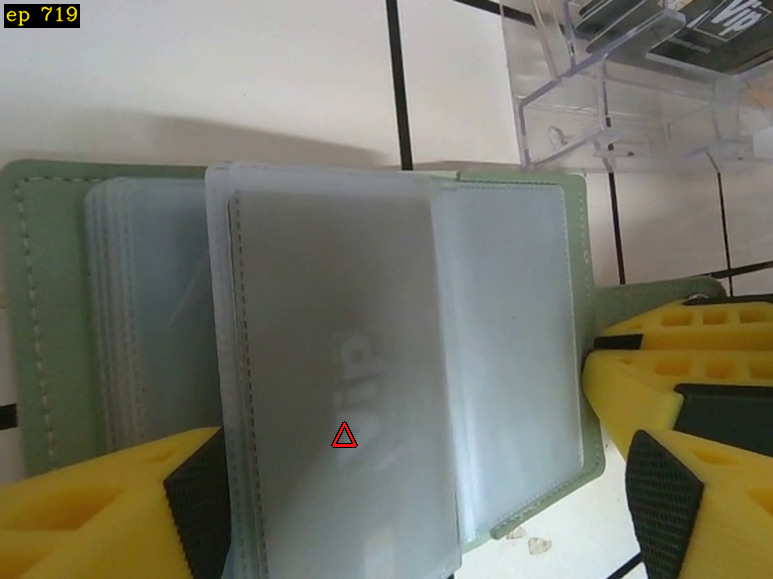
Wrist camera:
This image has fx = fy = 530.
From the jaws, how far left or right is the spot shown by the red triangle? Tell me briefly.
Around 1.8 cm left.
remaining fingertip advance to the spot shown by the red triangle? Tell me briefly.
The spot shown by the red triangle: 1.2 cm.
